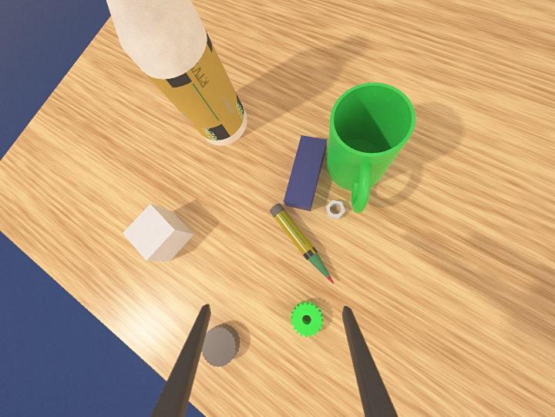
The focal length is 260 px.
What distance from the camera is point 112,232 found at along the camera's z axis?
341 millimetres

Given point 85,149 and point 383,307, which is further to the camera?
point 85,149

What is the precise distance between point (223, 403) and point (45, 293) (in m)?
1.32

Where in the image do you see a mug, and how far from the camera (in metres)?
[367,130], 0.287 metres

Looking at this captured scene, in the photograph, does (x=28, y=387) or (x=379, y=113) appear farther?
(x=28, y=387)

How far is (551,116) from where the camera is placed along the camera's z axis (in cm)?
28.4

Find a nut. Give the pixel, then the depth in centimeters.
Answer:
(337, 204), 29.3 centimeters

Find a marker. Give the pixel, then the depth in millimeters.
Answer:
(299, 239), 284 millimeters

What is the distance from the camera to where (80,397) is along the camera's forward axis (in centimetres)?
102.1

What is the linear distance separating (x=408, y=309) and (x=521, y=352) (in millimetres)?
104

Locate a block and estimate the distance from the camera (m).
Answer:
(305,173), 0.291 m

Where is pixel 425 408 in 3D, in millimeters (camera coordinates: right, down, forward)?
(143, 192, 246)

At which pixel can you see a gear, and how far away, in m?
(304, 324), 0.266 m

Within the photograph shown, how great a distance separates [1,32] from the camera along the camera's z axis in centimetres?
156.7

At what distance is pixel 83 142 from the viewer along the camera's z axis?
1.247 ft

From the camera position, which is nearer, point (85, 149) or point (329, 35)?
point (329, 35)

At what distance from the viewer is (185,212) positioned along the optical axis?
33.0 centimetres

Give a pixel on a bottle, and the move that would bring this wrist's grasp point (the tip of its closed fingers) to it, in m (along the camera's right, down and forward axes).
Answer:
(181, 63), offset (-0.078, -0.168, 0.082)

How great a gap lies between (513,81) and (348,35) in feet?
0.67

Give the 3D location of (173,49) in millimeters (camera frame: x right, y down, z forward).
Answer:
(-79, -122, 195)

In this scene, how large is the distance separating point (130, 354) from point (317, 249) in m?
1.11

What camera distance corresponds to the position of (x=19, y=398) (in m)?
1.06

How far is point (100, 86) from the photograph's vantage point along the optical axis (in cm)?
39.8
